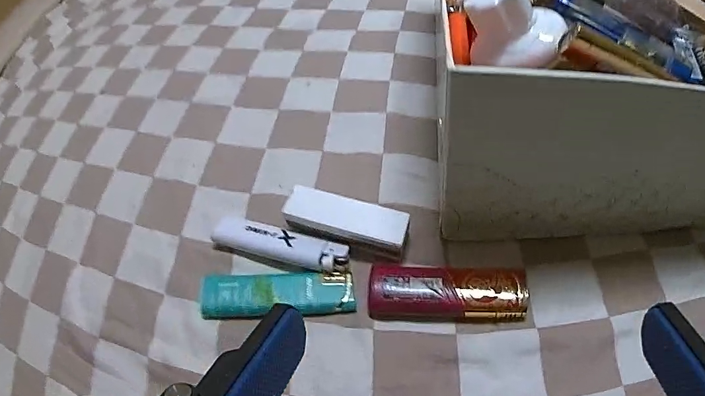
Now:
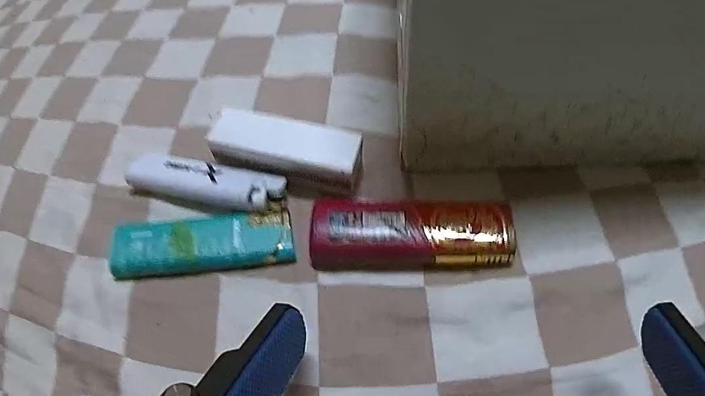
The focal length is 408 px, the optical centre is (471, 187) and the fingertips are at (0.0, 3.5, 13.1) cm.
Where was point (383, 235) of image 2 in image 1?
[425, 293]
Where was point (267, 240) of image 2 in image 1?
[334, 294]
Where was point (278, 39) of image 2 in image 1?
[334, 115]
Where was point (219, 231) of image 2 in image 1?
[294, 285]
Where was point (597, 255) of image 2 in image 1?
[594, 312]
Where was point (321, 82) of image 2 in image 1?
[373, 160]
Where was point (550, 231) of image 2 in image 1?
[557, 292]
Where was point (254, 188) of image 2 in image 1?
[324, 254]
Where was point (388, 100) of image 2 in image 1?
[430, 177]
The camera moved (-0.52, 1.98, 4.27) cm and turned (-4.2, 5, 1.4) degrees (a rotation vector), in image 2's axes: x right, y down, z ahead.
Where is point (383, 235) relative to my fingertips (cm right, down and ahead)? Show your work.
In image 1: (425, 293)
Lens distortion: too large to triangulate
Depth ≈ 13.7 cm
Right of the camera = (x − centre x) × depth / focal length = (383 − 471) × 13.7 / 408 = -3.0 cm
Down from the camera = (y − centre y) × depth / focal length = (235 − 187) × 13.7 / 408 = 1.6 cm
From the fingertips = (right, down, depth) − fingertips = (-3.0, 1.6, 13.7) − (0.0, 3.5, 13.1) = (-3.0, -1.9, 0.6) cm
Between the fingers? maybe
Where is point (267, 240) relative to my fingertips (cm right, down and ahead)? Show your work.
In image 1: (334, 294)
Lens distortion: too large to triangulate
Depth ≈ 13.0 cm
Right of the camera ≈ -7.2 cm
Down from the camera ≈ 1.9 cm
From the fingertips = (right, down, depth) − fingertips = (-7.2, 1.9, 13.0) − (0.0, 3.5, 13.1) = (-7.2, -1.6, -0.1) cm
Between the fingers? no
